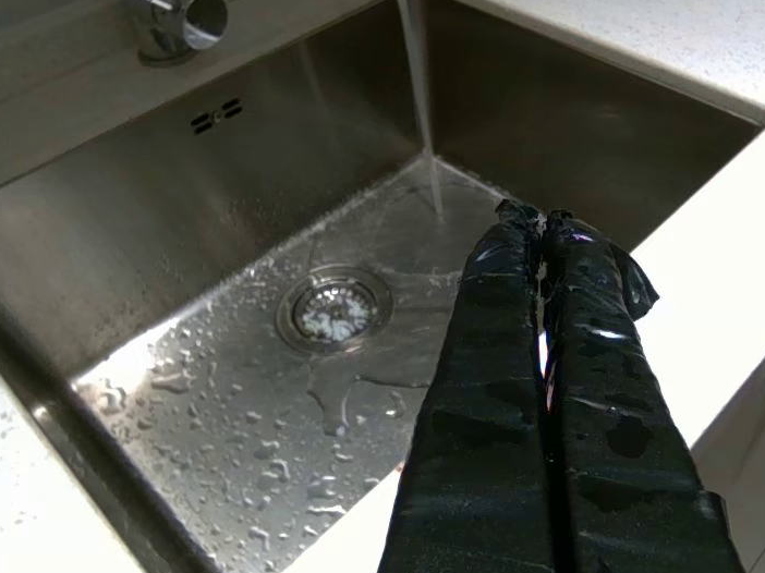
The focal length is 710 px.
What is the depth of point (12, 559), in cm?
32.2
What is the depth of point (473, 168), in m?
0.818
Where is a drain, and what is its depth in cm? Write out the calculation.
Position in the image: (336, 304)
Opposite edges: (277, 309), (390, 309)
Apparent size = 390 - 277 = 113 px
Physical size ≈ 11.1 cm
Depth = focal length × physical size / apparent size = 710 × 11.1 / 113 = 69.7 cm
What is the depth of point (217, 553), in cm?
53.6
